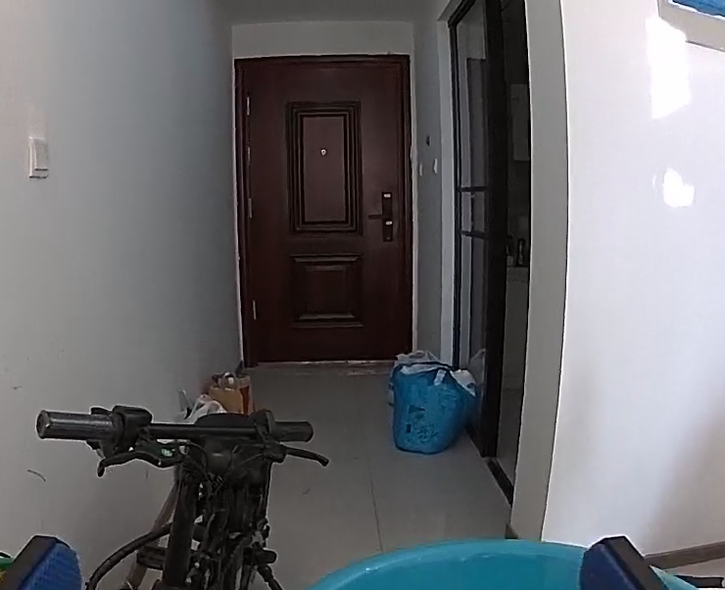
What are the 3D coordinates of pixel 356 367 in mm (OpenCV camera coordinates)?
(-45, 513, 4288)

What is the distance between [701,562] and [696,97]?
150.1 cm

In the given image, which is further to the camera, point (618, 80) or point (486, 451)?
point (486, 451)

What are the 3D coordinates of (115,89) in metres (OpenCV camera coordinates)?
(-0.742, -0.647, 1.665)

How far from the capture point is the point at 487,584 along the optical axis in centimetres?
49.6

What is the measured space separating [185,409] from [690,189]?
2153mm

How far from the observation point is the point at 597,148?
4.896ft

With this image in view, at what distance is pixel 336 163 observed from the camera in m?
4.136

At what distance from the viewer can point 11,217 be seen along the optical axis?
3.508 ft

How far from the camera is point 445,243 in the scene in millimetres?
3352

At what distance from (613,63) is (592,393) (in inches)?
36.16

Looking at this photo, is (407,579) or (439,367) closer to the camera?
(407,579)

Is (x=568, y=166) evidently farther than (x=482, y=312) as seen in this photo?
No

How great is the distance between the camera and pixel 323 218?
4183 millimetres

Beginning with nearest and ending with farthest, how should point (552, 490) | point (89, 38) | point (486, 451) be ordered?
point (89, 38) < point (552, 490) < point (486, 451)

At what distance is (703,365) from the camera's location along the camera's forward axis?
1.598 meters

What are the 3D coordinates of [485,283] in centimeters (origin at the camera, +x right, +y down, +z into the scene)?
(56.2, -5.7, 272.5)

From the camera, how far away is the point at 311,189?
4.152 m

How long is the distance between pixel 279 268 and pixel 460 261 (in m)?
1.456

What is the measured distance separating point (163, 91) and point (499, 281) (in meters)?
1.621

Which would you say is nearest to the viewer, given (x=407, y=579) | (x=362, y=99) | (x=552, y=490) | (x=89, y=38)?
(x=407, y=579)

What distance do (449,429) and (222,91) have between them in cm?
240.5

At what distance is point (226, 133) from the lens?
3.689 metres
